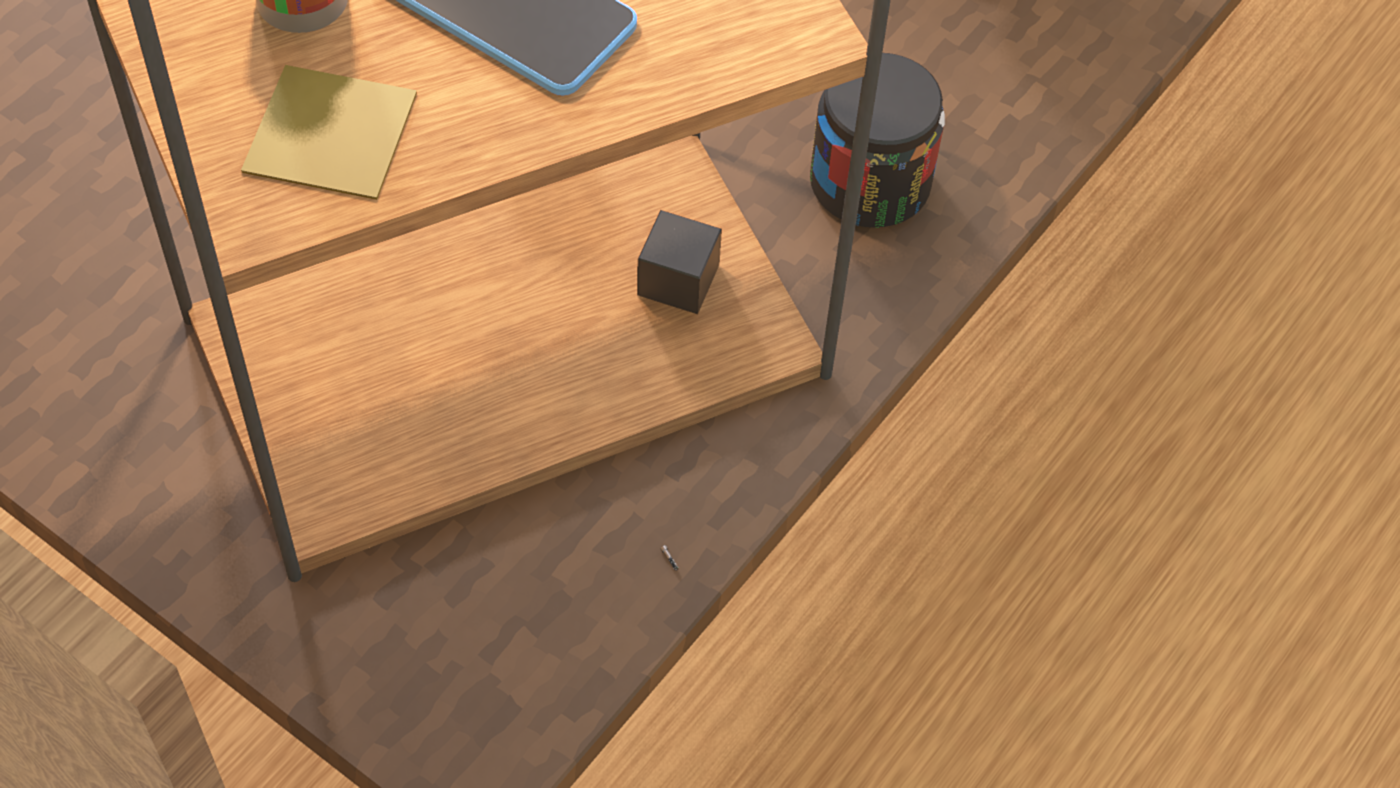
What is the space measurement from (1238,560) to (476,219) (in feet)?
3.666

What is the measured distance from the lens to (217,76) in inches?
47.54

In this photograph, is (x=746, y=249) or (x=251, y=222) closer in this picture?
(x=251, y=222)

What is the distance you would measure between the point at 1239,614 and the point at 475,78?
135.9cm

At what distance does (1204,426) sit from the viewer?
243.1 cm

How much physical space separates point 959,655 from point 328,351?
0.986 m

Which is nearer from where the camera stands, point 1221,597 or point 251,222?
point 251,222

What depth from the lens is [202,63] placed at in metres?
1.212

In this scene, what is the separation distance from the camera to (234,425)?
1465 mm

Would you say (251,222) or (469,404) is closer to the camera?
(251,222)

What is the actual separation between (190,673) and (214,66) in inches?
45.39

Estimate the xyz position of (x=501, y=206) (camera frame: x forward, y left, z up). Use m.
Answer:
(1.562, 0.141, 0.133)

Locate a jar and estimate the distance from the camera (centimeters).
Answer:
[890,144], 150.1 centimeters

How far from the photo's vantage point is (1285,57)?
271.7 centimetres

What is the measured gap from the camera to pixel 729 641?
227.5cm

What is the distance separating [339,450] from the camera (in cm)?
145.3

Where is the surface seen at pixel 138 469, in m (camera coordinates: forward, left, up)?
(1.460, 0.373, -0.050)

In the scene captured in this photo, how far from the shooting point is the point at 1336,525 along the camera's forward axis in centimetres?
237.1
